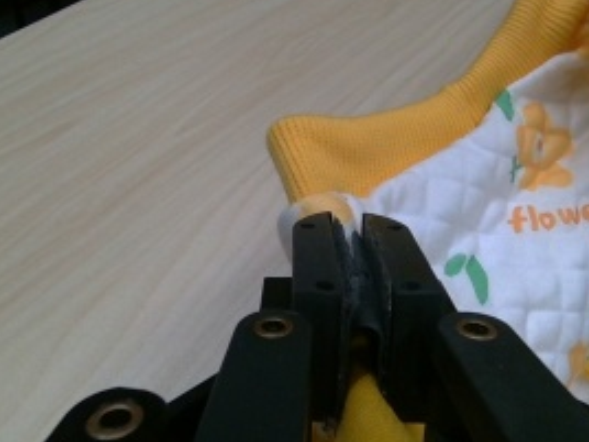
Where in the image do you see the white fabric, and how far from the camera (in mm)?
(548, 231), 122 mm

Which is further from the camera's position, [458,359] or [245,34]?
[245,34]

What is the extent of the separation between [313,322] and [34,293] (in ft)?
0.649

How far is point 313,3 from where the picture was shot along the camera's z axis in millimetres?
373

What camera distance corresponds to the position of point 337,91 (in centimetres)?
31.1

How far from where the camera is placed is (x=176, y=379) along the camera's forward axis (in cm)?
20.3

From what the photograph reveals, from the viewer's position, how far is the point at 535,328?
4.50 inches

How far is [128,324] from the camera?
0.218m

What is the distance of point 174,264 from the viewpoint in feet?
0.775

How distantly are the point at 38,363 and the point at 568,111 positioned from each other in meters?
0.224

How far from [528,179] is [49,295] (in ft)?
0.691

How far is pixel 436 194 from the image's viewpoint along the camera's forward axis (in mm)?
110

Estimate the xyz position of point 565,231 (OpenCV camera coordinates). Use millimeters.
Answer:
(72, 3, 124)

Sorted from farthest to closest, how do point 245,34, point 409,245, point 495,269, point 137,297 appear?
point 245,34 > point 137,297 > point 495,269 > point 409,245

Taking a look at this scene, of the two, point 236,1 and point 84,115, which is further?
point 236,1

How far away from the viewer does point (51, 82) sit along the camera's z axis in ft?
1.052

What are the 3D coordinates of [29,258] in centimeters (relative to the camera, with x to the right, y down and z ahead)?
(-13.2, 1.9, 24.0)

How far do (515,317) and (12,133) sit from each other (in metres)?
0.297
